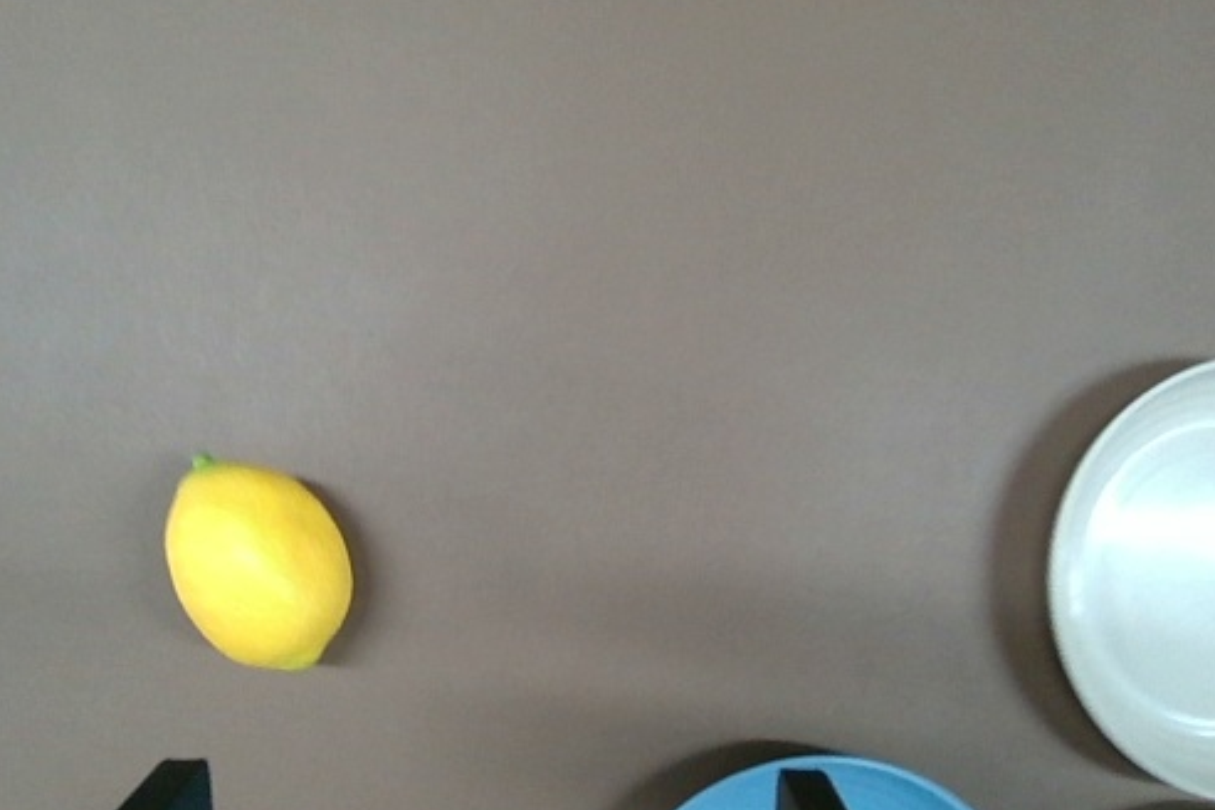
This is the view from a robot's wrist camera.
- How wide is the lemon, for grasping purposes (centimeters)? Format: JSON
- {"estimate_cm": 6.5}
